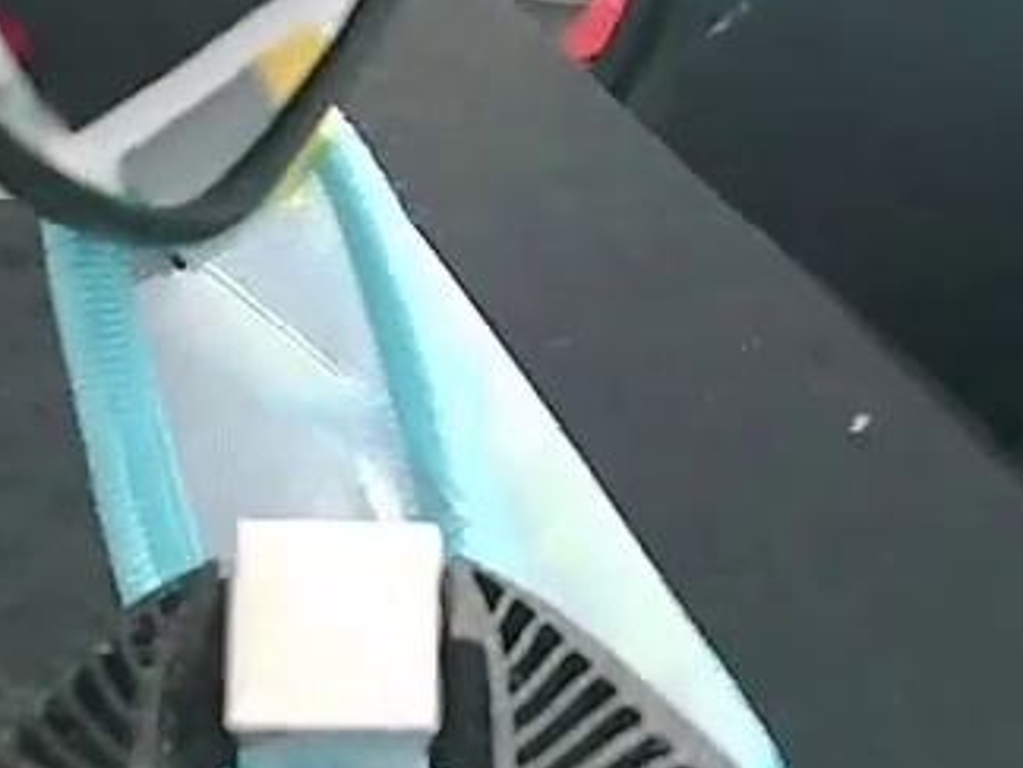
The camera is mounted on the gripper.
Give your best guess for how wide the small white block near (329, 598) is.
Looks like 1.8 cm.
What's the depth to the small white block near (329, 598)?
Around 12.4 cm.
